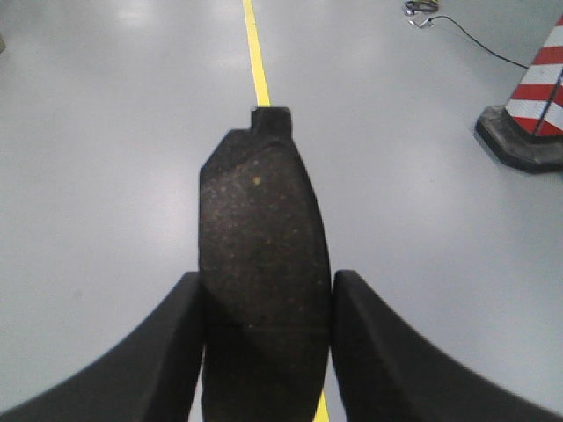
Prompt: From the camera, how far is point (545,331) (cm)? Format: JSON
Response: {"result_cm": 113.2}

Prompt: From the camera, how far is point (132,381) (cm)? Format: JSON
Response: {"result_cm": 7.7}

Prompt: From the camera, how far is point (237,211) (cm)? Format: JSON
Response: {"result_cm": 11.8}

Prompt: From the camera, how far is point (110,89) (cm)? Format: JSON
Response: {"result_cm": 206.4}

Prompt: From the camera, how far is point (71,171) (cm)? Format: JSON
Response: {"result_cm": 163.7}

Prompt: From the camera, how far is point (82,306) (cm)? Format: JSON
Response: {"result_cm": 121.9}

